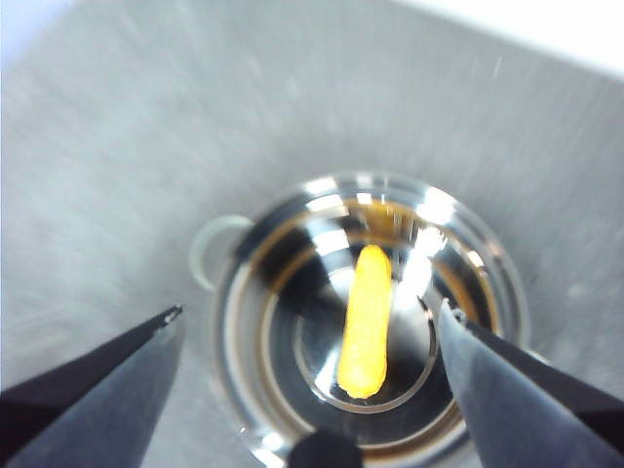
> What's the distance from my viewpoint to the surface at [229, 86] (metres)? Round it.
The camera is separated from the surface at [229, 86] by 0.60 m.
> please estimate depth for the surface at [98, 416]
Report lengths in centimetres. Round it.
From where the picture was taken, the surface at [98, 416] is about 8 cm away.
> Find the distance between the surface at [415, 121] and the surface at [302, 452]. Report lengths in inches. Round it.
The estimated distance from the surface at [302, 452] to the surface at [415, 121] is 19 in.
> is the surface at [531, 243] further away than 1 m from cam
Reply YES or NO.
NO.
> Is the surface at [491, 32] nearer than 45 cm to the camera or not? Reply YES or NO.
NO.
